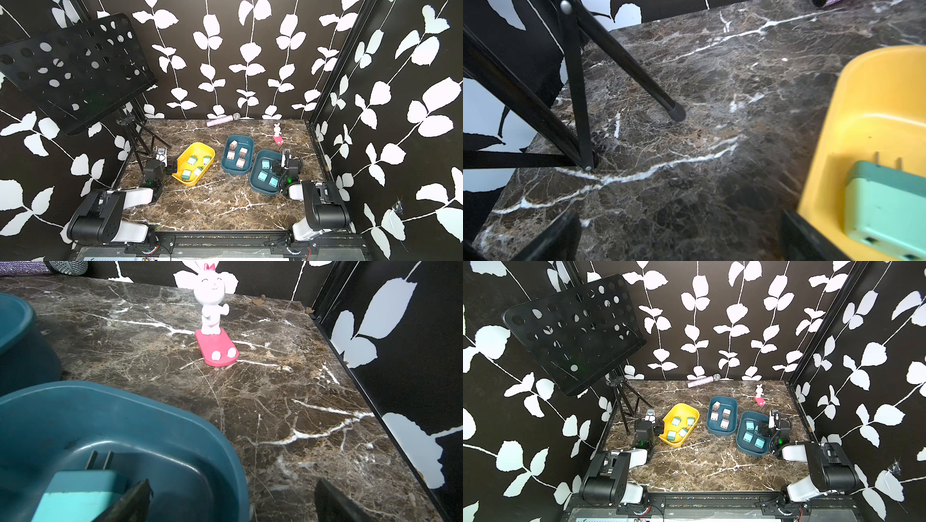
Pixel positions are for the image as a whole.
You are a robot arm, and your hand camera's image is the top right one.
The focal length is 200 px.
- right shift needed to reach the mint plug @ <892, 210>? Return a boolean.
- true
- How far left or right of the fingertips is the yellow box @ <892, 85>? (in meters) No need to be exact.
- right: 0.19 m
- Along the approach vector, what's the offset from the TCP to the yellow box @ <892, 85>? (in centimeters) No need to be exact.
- about 10 cm
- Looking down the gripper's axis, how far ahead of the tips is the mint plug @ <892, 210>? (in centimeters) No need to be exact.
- about 3 cm
